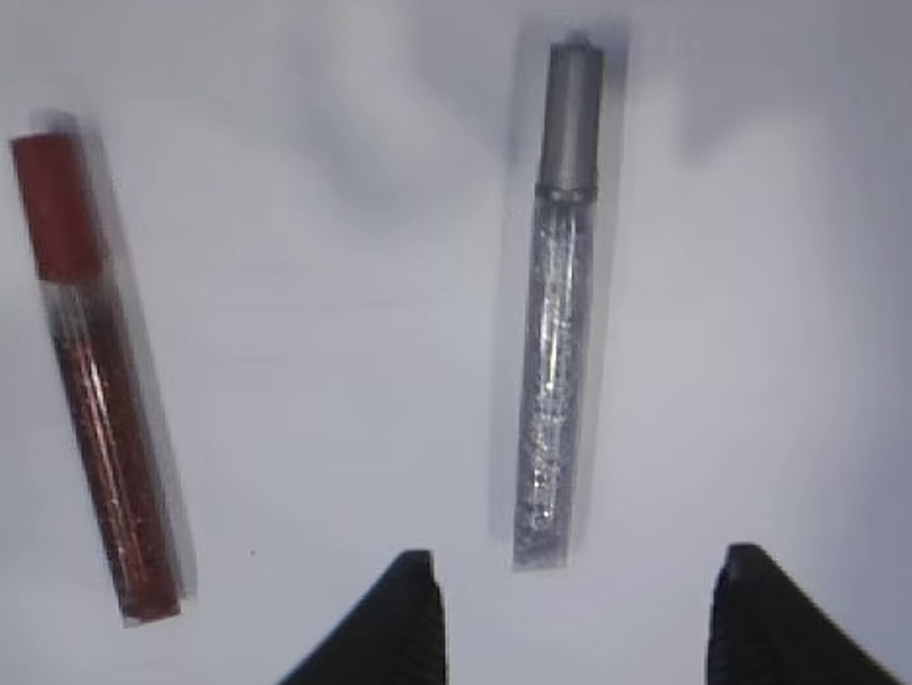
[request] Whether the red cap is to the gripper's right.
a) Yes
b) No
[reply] b) No
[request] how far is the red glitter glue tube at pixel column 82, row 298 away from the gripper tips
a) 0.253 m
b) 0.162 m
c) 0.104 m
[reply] b) 0.162 m
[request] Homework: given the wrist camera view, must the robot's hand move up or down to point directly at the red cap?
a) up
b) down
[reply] a) up
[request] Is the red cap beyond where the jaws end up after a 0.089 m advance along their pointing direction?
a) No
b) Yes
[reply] b) Yes
